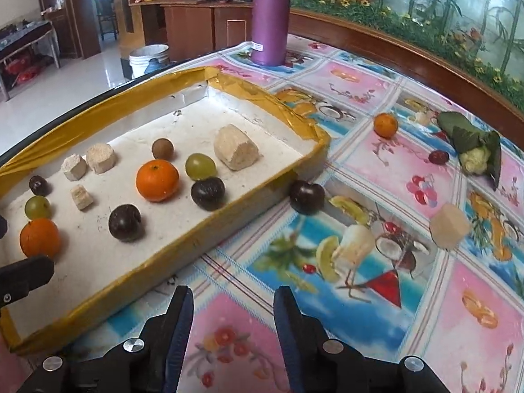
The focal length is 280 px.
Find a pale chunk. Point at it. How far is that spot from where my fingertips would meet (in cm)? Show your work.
Where the fingertips would meet: at (232, 298), depth ≈ 12.9 cm
Pale chunk: at (233, 148), depth ≈ 22.6 cm
Forward = object depth − fingertip depth = 22.6 − 12.9 = 9.7 cm
Right of the fingertips ≈ 0.2 cm
Down from the fingertips ≈ -9.8 cm
Distance = √(forward² + right² + down²) = √(9.7² + 0.2² + (-9.8)²) = 13.8 cm
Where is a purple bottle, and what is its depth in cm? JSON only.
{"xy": [266, 36], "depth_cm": 38.0}
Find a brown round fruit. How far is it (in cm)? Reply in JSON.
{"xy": [163, 149], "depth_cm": 24.2}
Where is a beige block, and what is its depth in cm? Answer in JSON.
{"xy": [448, 225], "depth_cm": 17.7}
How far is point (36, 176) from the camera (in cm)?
22.3
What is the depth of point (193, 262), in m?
0.190
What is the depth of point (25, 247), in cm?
16.7
